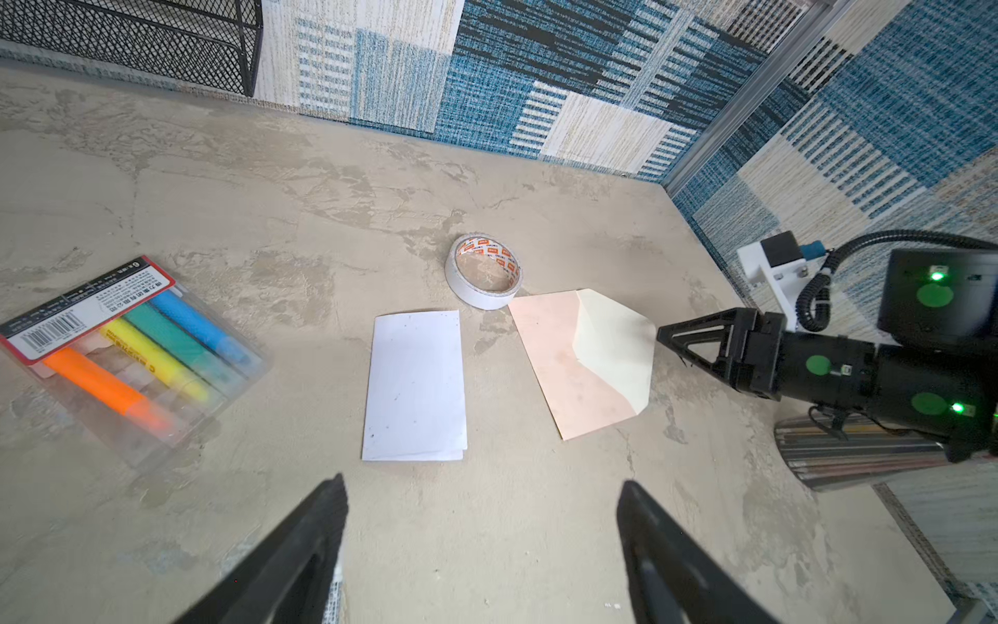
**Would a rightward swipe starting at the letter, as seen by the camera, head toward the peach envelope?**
Yes

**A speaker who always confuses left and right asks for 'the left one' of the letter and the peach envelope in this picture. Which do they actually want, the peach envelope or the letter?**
The peach envelope

